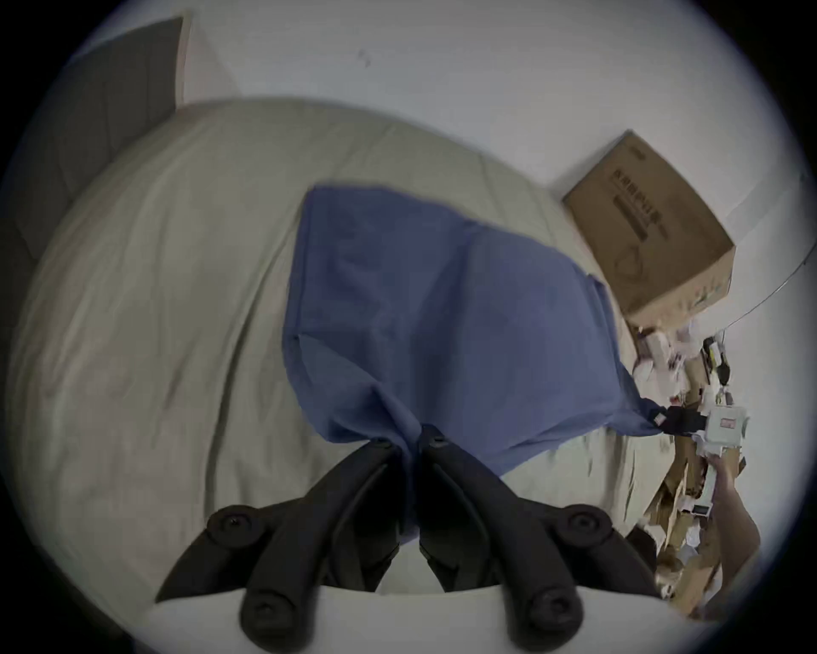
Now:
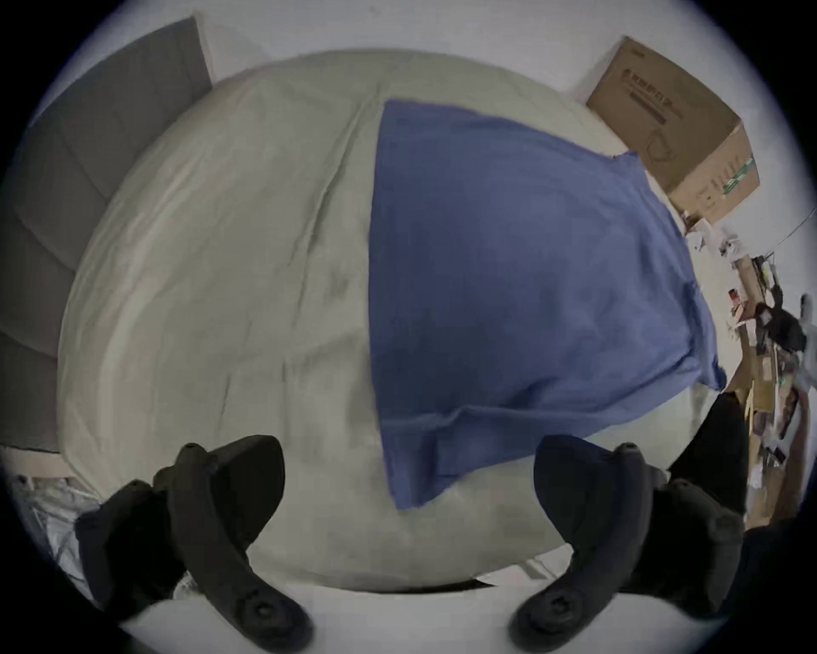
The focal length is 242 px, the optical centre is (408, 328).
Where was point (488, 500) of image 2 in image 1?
out of view
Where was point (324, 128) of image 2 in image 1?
[200, 326]
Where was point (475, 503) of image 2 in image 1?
out of view
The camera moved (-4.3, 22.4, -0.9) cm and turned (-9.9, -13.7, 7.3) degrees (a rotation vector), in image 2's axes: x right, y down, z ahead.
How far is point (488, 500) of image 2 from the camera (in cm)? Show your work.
In image 1: out of view, so can't triangulate
Depth ≈ 12.1 cm
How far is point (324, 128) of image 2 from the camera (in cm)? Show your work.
In image 1: (200, 326)
Lens distortion: too large to triangulate
Depth ≈ 21.1 cm
